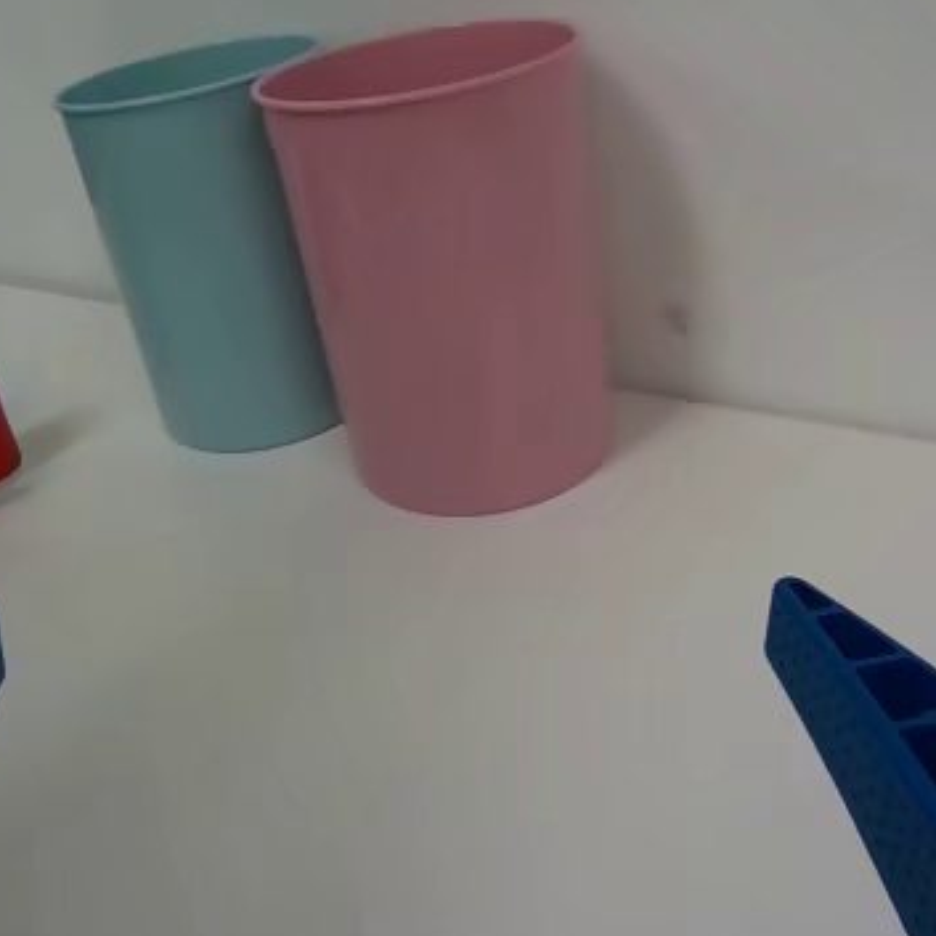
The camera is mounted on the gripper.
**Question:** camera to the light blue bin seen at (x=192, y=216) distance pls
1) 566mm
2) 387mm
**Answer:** 1) 566mm

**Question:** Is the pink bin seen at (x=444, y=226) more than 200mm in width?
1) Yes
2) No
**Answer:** 2) No

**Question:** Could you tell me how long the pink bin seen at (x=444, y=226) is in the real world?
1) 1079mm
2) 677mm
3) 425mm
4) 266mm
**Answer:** 4) 266mm

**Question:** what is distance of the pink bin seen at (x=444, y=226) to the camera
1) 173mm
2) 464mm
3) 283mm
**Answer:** 2) 464mm

